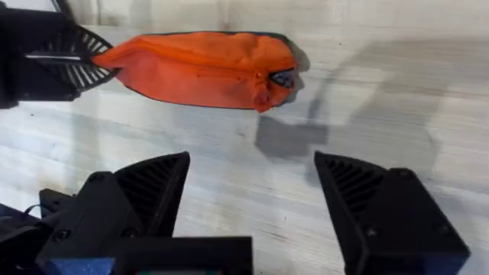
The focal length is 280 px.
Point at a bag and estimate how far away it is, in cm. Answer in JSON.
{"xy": [202, 69], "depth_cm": 25.6}
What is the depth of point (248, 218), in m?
0.370
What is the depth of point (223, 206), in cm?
38.1
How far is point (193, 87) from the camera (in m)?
0.277
